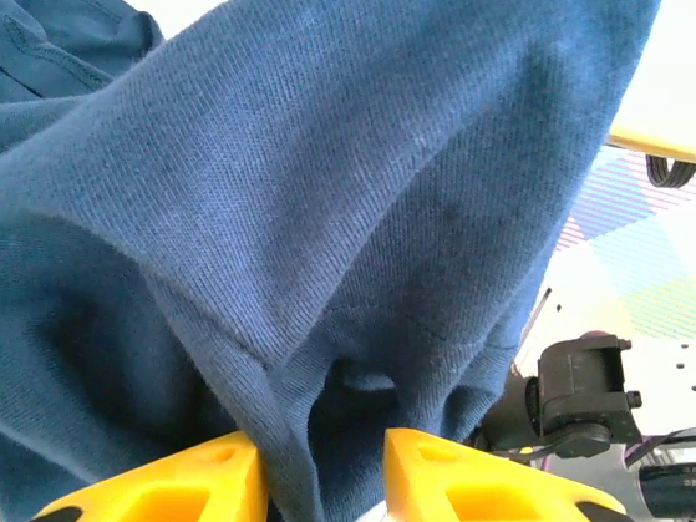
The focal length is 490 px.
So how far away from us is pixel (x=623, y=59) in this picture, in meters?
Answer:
Roughly 0.07m from the viewpoint.
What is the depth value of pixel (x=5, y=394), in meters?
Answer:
0.08m from the camera.
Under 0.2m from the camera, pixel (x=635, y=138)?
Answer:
yes
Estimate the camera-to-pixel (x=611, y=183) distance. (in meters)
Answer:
Roughly 0.64m.
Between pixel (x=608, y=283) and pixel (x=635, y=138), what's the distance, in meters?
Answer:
About 0.69m apart.
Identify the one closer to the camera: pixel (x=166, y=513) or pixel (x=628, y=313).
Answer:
Pixel (x=166, y=513) is closer to the camera.
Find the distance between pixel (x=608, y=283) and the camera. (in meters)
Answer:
Close to 0.69m.
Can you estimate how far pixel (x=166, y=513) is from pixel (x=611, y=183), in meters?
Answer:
Best guess: 0.69m.
